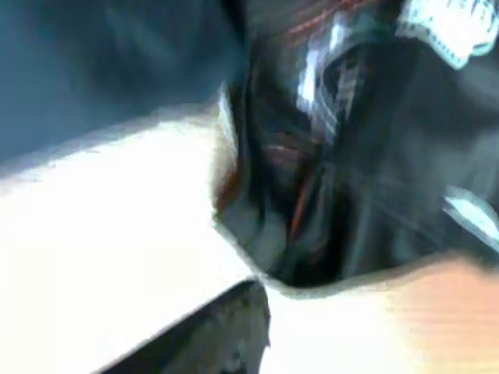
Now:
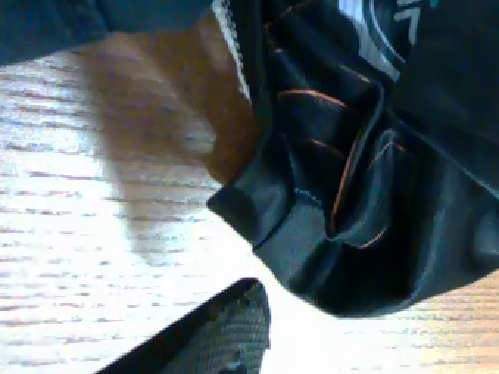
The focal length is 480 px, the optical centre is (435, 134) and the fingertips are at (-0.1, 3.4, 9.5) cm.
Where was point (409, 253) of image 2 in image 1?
[341, 254]
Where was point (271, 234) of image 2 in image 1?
[254, 237]
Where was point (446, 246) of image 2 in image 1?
[367, 251]
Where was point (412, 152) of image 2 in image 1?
[345, 190]
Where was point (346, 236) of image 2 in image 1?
[301, 243]
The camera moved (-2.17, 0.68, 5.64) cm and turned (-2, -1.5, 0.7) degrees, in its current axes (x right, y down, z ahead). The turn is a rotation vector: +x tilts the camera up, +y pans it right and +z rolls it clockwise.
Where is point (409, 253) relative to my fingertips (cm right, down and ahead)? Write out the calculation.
Match in image 1: (341, 254)
Lens distortion: small
With the camera's turn undone = (341, 254) rotated by (2, 1.5, -0.7) degrees = (356, 237)
Disparity in x = 356 - 409 = -53 px
Pixels from centre = 356 - 435 = -79 px
Depth = (focal length * move right - pixels from centre * move ahead) / disparity = (480 * (-2.17) - (-79) * 5.64) / (-53) = (-1041.6 - (-445.56)) / (-53) = -596.04 / (-53) = 11.2 cm
Right of the camera = (x - centre x) * depth / focal length = (409 - 435) * 11.2 / 480 = -0.6 cm
Down from the camera = (y - centre y) * depth / focal length = (253 - 134) * 11.2 / 480 = 2.8 cm
Offset = (right, down, depth) - fingertips = (-0.6, 2.8, 11.2) - (-0.1, 3.4, 9.5) = (-0.5, -0.6, 1.7) cm
Between the fingers? no
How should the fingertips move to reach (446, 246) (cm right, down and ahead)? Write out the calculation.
Match in image 1: (367, 251)
Lens distortion: small
With the camera's turn undone = (367, 251) rotated by (2, 1.5, -0.7) degrees = (382, 234)
Disparity in x = 382 - 446 = -64 px
Pixels from centre = 382 - 435 = -53 px
Depth = (focal length * move right - pixels from centre * move ahead) / disparity = (480 * (-2.17) - (-53) * 5.64) / (-64) = (-1041.6 - (-298.92)) / (-64) = -742.68 / (-64) = 11.6 cm
Right of the camera = (x - centre x) * depth / focal length = (446 - 435) * 11.6 / 480 = 0.3 cm
Down from the camera = (y - centre y) * depth / focal length = (246 - 134) * 11.6 / 480 = 2.7 cm
Offset = (right, down, depth) - fingertips = (0.3, 2.7, 11.6) - (-0.1, 3.4, 9.5) = (0.4, -0.7, 2.1) cm
Between the fingers? no
